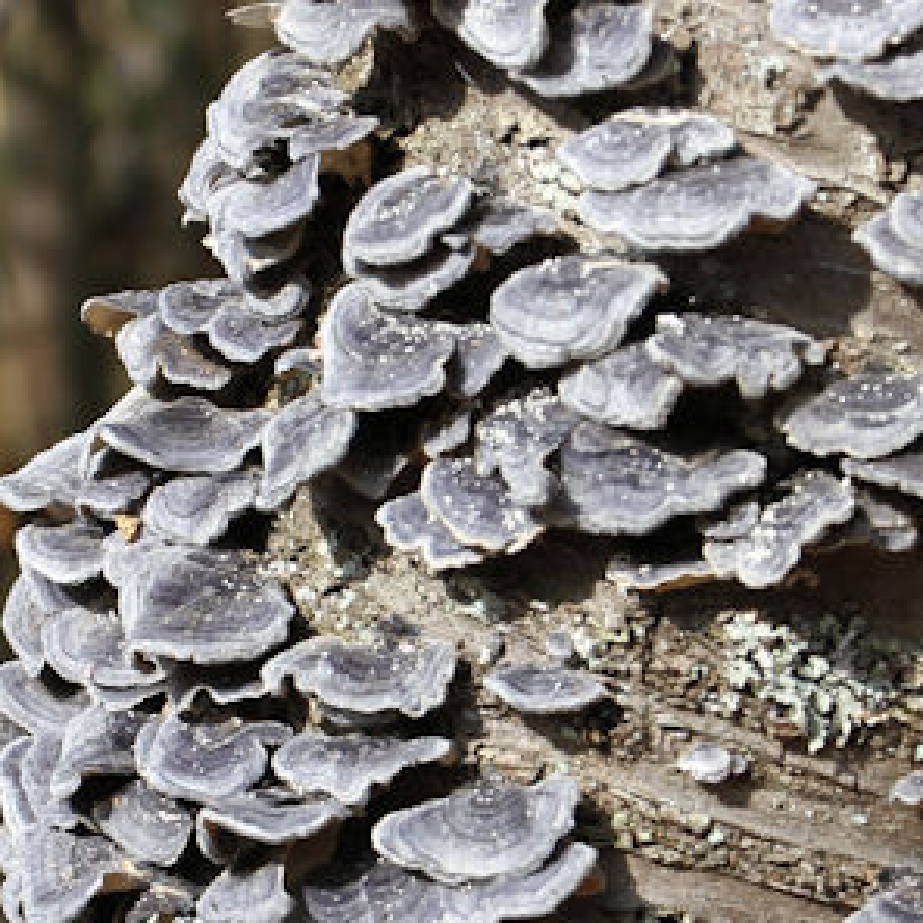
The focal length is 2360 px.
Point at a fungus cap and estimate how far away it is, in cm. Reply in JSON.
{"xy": [700, 204], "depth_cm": 37.3}
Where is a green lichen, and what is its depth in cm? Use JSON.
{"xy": [831, 675], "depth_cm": 38.8}
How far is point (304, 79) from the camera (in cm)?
42.6
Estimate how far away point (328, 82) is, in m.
0.427
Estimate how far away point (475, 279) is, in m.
0.397
